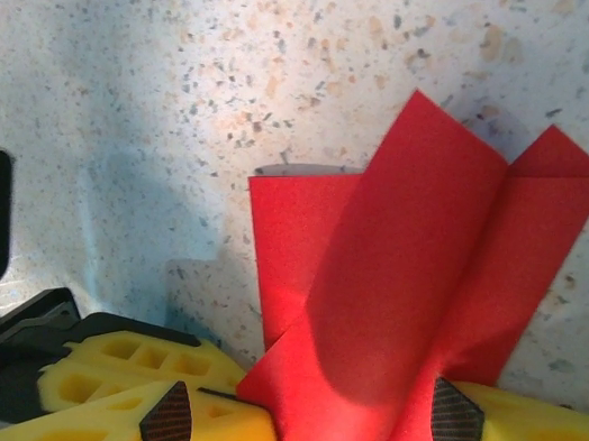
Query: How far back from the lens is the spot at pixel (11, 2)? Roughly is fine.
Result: 0.23 m
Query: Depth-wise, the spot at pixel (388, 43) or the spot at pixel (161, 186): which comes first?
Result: The spot at pixel (388, 43)
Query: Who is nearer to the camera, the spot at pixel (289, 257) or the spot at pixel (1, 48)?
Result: The spot at pixel (289, 257)
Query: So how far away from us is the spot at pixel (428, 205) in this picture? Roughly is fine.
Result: 0.08 m
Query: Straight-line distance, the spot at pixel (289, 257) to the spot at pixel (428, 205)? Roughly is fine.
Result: 0.05 m
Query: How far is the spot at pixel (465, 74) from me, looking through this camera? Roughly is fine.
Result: 0.08 m
